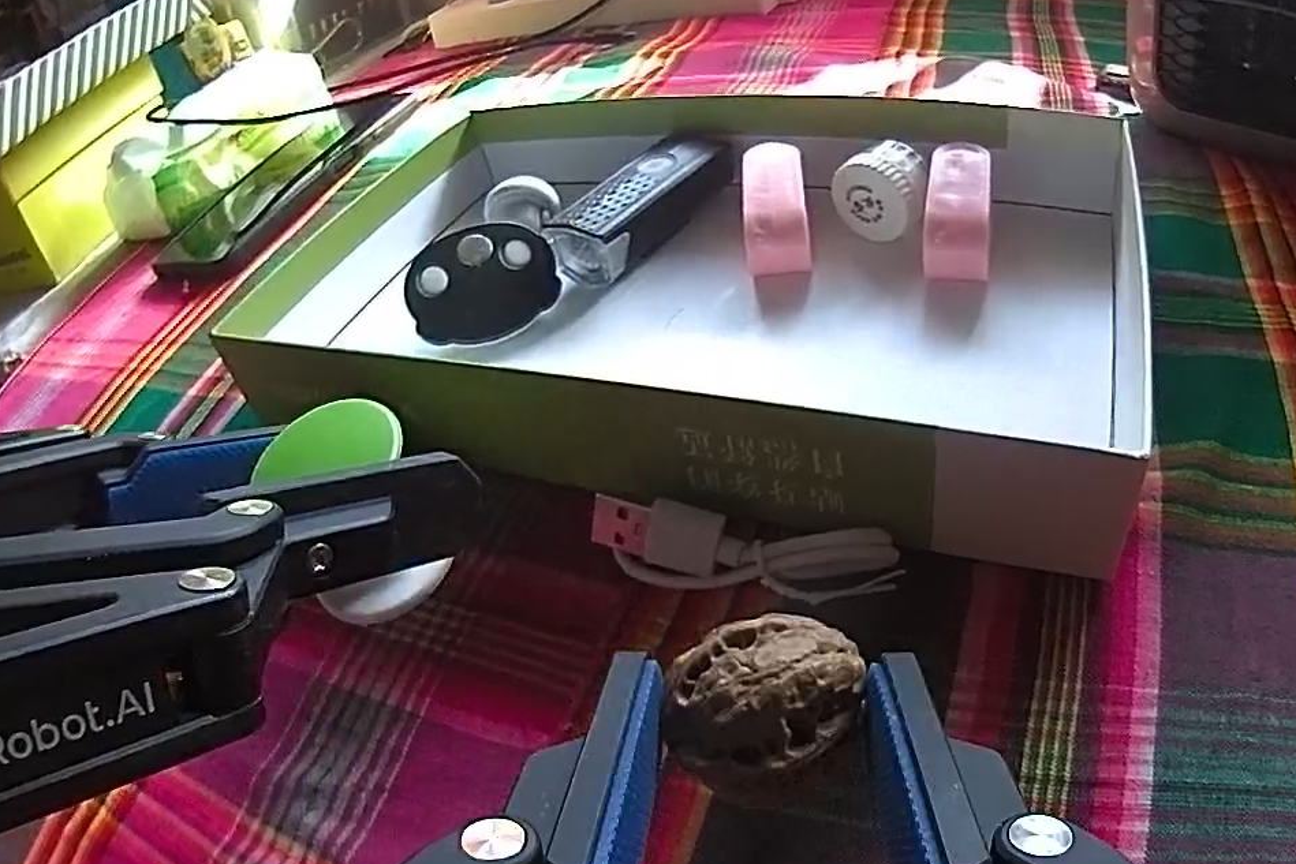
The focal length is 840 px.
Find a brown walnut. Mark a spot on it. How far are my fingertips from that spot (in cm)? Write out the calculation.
Where the fingertips would meet: at (761, 698), depth ≈ 12.9 cm
Brown walnut: at (765, 713), depth ≈ 11.2 cm
Ahead = object depth − fingertip depth = 11.2 − 12.9 = -1.7 cm
Right of the fingertips ≈ 0.0 cm
Down from the fingertips ≈ -0.3 cm
Straight-line distance = √(ahead² + right² + down²) = √((-1.7)² + 0.0² + (-0.3)²) = 1.7 cm
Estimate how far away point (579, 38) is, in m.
0.435
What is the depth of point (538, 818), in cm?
8.2
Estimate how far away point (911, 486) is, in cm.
15.2
